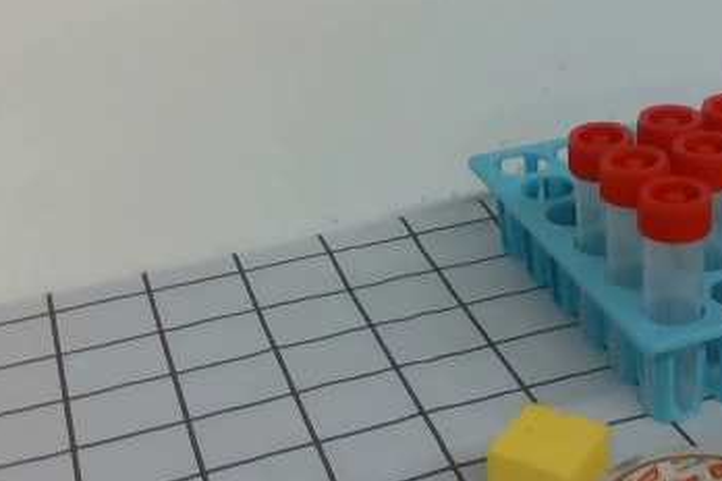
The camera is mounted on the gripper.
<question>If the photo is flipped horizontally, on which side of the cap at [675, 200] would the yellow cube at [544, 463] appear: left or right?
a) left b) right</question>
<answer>b</answer>
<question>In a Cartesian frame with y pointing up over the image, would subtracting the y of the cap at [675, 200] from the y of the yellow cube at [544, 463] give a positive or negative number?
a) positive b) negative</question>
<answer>b</answer>
